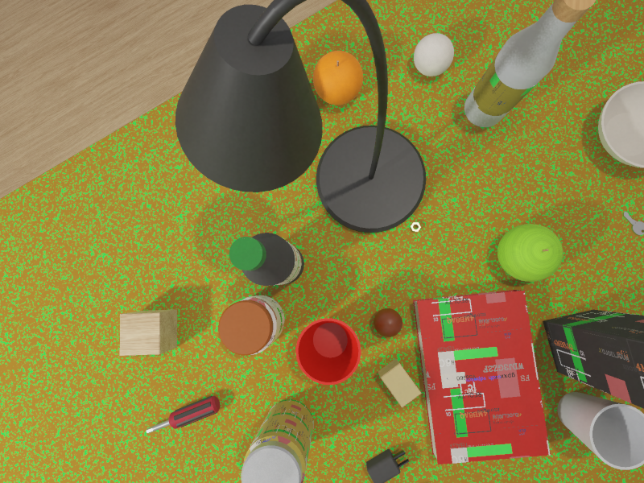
- Checking: how far is the point at [344, 348] from my camera right now (metres)?
- 0.548 metres
- Looking at this photo, what's the depth of the cup @ [608, 430] (metres)?
- 0.496 metres
- Which one is more distant from the lens: the jar @ [280, 445] or the point at [315, 6]?
- the point at [315, 6]
